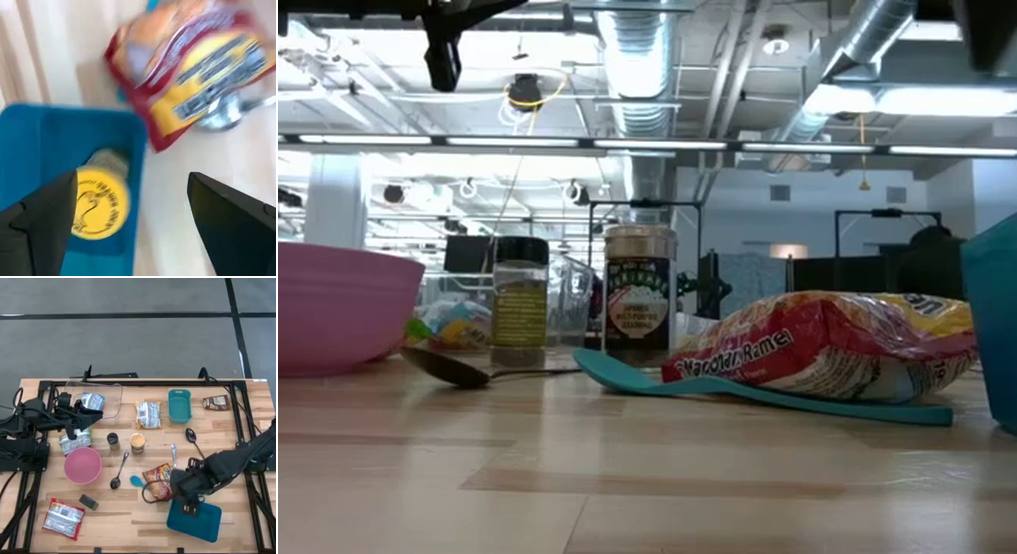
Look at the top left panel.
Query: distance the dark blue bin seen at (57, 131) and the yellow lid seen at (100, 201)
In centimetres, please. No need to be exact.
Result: 13 cm
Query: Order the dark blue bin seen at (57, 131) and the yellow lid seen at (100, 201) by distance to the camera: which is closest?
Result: The yellow lid
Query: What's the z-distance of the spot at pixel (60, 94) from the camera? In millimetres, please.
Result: 261 mm
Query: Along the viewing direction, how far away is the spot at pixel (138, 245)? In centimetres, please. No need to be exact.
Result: 28 cm
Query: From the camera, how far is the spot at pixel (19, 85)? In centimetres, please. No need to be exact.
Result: 26 cm
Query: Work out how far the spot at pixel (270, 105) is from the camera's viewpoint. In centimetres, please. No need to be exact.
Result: 26 cm
